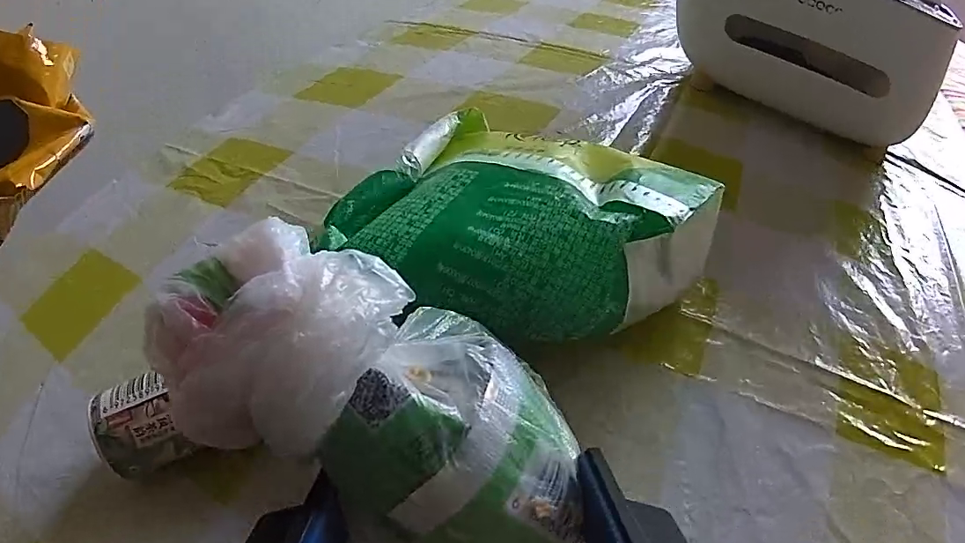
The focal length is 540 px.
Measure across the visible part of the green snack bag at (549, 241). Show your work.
Real size ~ 12.3 cm
Endpoints: (355, 186), (694, 282)
Size in the image = sqrt((694 - 355)**2 + (282 - 186)**2) = 352 px
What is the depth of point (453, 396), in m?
0.098
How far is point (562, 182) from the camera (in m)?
0.158
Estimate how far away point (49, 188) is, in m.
0.402
